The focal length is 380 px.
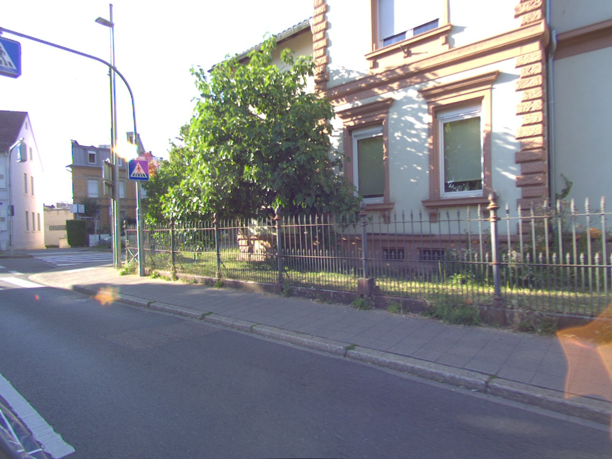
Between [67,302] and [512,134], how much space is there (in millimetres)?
10631

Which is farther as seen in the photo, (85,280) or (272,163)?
(85,280)

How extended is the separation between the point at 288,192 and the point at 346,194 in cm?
129

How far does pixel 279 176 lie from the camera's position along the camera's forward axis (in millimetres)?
7826

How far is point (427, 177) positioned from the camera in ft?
29.3

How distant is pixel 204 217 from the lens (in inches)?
459

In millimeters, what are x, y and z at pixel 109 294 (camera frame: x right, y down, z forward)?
(-4799, 1537, 9328)

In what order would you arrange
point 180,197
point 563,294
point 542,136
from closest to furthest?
point 563,294, point 542,136, point 180,197

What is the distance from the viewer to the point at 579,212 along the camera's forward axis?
7.68m

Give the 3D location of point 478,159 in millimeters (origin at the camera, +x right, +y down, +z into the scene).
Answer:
(3860, -1513, 8513)

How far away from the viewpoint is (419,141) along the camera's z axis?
9039 millimetres

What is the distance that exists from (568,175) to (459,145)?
223cm

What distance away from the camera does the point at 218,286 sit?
8869mm

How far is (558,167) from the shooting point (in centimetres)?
789

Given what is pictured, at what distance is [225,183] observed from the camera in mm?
9161

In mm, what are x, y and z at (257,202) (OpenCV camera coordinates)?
(-1147, -613, 9015)

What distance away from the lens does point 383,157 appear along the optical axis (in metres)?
10.1

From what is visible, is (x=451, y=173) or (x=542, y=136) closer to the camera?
(x=542, y=136)

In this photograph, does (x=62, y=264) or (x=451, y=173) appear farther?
(x=62, y=264)

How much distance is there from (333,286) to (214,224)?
4.74 metres

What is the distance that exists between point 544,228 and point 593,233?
895 mm

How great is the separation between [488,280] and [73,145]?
42.5 m

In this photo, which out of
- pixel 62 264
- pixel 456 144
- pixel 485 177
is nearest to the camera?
pixel 485 177
